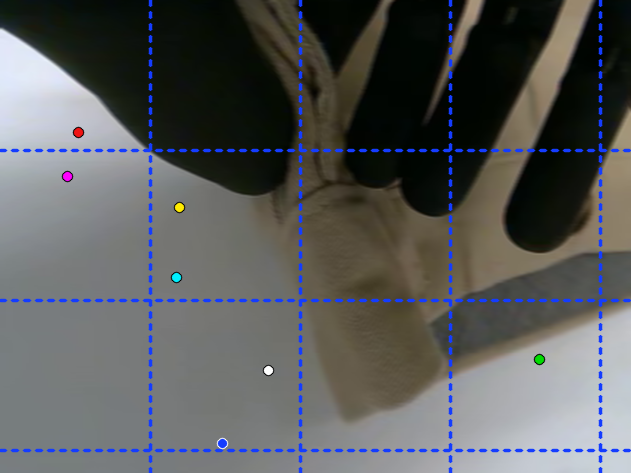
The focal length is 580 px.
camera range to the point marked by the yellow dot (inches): 6
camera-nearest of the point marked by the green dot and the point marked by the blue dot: point marked by the blue dot
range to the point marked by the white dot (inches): 6
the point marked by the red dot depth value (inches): 6
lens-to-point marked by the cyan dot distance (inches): 6
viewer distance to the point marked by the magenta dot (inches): 6
